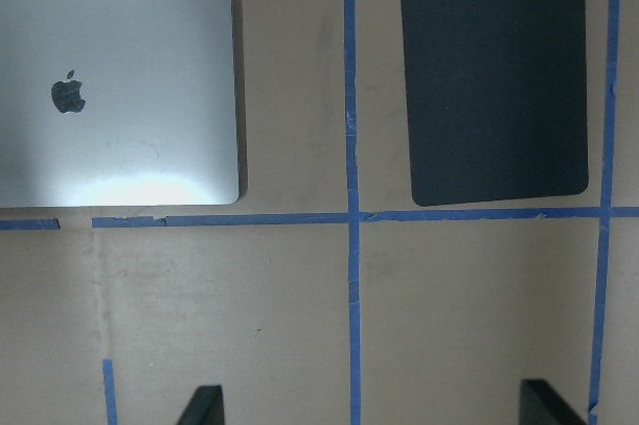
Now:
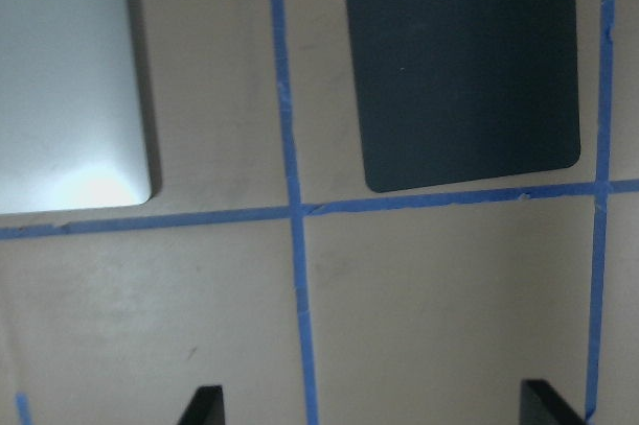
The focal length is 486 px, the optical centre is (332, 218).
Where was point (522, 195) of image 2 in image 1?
[540, 215]
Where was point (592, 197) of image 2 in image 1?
[597, 219]
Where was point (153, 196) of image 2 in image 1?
[239, 198]
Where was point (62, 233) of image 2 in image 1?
[160, 225]
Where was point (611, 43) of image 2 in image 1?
[614, 96]
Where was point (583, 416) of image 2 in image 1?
[584, 412]
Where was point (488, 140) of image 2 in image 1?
[513, 168]
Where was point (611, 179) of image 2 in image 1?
[613, 205]
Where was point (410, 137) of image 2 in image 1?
[450, 162]
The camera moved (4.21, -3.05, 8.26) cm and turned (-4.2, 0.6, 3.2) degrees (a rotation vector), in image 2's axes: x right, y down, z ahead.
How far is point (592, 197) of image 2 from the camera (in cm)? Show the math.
In image 1: (597, 219)
Lens distortion: small
Without the rotation = (597, 219) rotated by (4.2, -0.6, -3.2) degrees = (590, 169)
Parallax in y = 169 - 197 = -28 px
Pixels from centre = 169 - 218 = -49 px
Depth = (focal length × move down - pixels from centre × move ahead) / parallax = (486 × (-3.05) - (-49) × 8.26) / (-28) = (-1482.3 - (-404.74)) / (-28) = -1077.56 / (-28) = 38.5 cm
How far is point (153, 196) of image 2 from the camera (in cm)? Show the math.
In image 1: (239, 198)
Lens distortion: small
Without the rotation = (239, 198) rotated by (4.2, -0.6, -3.2) degrees = (231, 168)
Parallax in x = 231 - 153 = 78 px
Pixels from centre = 231 - 332 = -101 px
Depth = (focal length × move right - pixels from centre × move ahead) / parallax = (486 × 4.21 - (-101) × 8.26) / 78 = (2046.06 - (-834.26)) / 78 = 2880.32 / 78 = 36.9 cm
